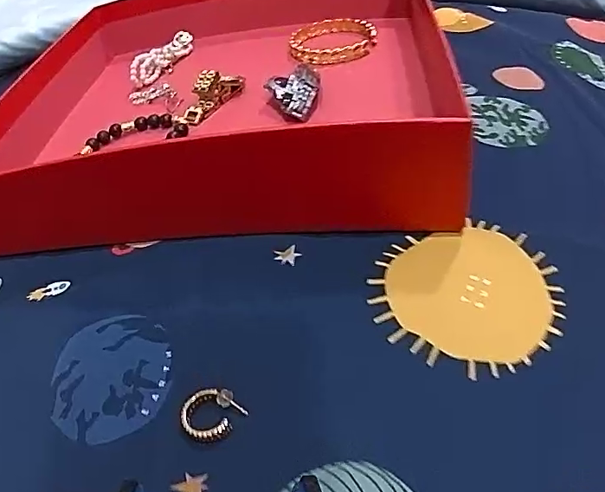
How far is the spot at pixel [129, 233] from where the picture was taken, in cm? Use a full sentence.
From the viewpoint of this photo, the spot at pixel [129, 233] is 22.2 cm away.

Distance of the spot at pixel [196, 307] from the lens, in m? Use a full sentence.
Looking through the camera, the spot at pixel [196, 307] is about 0.196 m away.

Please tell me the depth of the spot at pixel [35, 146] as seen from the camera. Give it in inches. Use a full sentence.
The spot at pixel [35, 146] has a depth from the camera of 11.9 in.

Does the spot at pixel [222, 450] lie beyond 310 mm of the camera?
No.

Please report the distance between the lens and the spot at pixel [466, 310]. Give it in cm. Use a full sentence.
Along the camera's viewing axis, the spot at pixel [466, 310] is 17.8 cm out.

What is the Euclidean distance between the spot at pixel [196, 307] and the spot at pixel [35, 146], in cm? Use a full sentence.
The distance of the spot at pixel [196, 307] from the spot at pixel [35, 146] is about 18.5 cm.

